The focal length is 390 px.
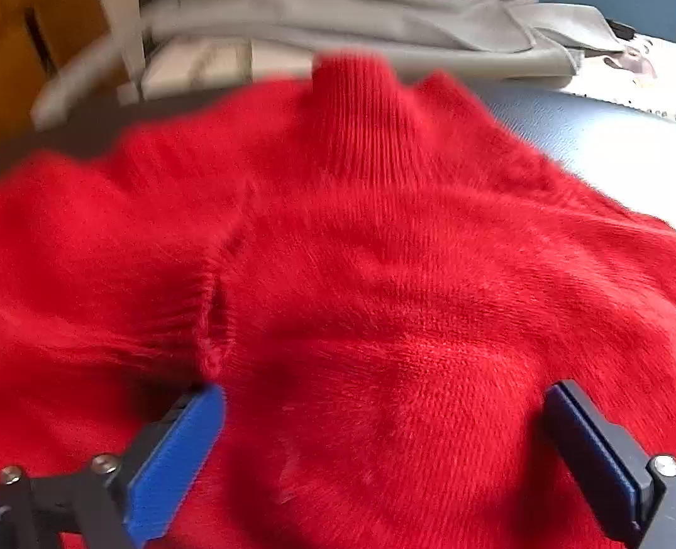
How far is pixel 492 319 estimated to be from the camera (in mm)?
121

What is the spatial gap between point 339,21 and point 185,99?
1.027 feet

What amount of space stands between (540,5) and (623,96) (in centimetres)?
21.5

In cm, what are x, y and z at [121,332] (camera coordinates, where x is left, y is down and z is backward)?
(7.4, 2.0, -11.6)

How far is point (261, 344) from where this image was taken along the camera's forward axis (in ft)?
0.428

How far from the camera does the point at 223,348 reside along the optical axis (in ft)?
0.425

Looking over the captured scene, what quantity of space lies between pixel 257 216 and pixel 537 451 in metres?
0.138

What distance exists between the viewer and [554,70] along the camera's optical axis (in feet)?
1.269

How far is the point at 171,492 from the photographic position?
2.92 inches

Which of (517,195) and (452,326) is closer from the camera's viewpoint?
(452,326)

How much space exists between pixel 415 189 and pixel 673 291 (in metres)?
0.121

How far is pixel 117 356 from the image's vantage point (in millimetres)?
109

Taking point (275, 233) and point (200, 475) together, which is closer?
point (200, 475)

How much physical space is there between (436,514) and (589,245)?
0.116 meters

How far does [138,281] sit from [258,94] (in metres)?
0.156

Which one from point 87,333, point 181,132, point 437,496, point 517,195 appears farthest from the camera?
point 181,132

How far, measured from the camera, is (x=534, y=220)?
0.141 meters

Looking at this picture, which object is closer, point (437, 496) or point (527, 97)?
point (437, 496)

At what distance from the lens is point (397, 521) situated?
0.091 meters

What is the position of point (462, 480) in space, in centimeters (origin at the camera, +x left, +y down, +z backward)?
(-3.4, 5.9, -9.5)

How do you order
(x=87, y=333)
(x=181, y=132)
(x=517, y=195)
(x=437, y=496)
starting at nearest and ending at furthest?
1. (x=437, y=496)
2. (x=87, y=333)
3. (x=517, y=195)
4. (x=181, y=132)

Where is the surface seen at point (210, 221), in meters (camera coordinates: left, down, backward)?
(0.054, -0.022, -0.158)

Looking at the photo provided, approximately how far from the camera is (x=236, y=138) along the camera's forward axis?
200mm
